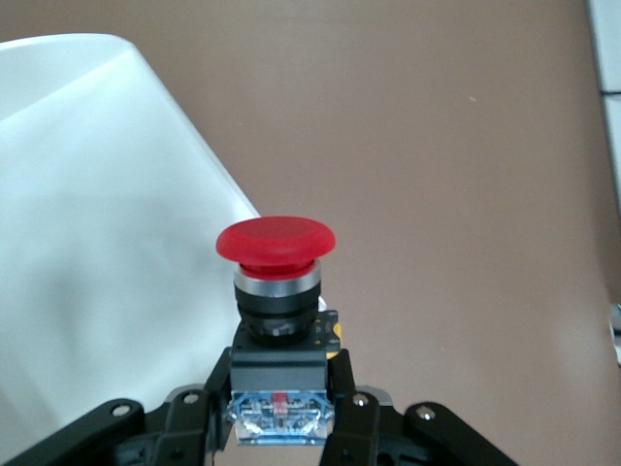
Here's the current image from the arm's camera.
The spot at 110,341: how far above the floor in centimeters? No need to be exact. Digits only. 11
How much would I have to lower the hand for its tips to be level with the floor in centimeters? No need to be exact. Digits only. 26
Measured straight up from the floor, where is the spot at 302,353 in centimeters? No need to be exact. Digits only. 30
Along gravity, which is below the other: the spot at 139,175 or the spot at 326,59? spot at 326,59
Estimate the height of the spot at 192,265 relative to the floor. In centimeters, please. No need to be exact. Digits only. 10
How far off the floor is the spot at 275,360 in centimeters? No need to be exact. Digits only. 30
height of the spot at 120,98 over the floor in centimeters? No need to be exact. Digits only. 10
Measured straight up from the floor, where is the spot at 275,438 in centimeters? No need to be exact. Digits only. 29
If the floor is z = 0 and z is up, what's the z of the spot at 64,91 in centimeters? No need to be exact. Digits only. 12
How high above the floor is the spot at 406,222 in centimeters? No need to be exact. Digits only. 0
